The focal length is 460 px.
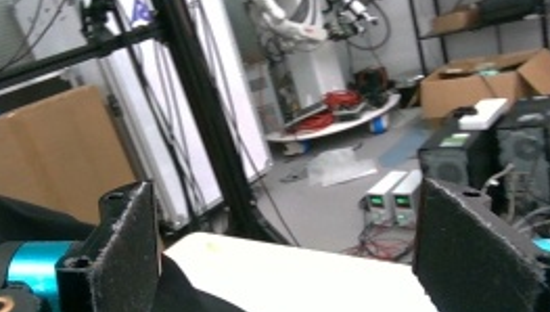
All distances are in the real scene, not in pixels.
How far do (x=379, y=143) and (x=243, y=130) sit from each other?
83.5cm

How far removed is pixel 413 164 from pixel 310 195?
1.791 ft

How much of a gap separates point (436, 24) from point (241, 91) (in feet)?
4.629

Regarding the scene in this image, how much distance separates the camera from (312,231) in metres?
2.060

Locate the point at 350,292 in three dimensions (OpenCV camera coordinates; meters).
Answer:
(0.083, 0.151, 0.502)

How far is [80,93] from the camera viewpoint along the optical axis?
6.048 ft

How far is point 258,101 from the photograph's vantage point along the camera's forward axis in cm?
309.0

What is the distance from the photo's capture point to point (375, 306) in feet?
1.538

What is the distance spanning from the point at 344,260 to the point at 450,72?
2.432 metres

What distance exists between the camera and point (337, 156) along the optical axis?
105.51 inches

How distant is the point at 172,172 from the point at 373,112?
1.532 meters

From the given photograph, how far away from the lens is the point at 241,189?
5.072ft

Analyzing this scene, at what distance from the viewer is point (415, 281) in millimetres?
489

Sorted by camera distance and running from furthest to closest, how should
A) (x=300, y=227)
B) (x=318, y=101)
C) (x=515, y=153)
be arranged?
1. (x=318, y=101)
2. (x=300, y=227)
3. (x=515, y=153)

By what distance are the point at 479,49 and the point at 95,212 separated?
8.466ft

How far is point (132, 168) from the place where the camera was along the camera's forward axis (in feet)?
6.613

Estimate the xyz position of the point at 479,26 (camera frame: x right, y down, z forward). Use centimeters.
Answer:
(122.6, -77.5, 288.9)

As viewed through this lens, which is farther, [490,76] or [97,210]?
[490,76]

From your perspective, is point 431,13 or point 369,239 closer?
point 369,239

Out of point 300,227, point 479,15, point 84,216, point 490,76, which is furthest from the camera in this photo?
point 479,15

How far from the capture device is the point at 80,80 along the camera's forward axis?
2.024 metres

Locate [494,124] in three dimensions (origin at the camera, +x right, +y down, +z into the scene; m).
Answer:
(0.749, -0.104, 1.626)
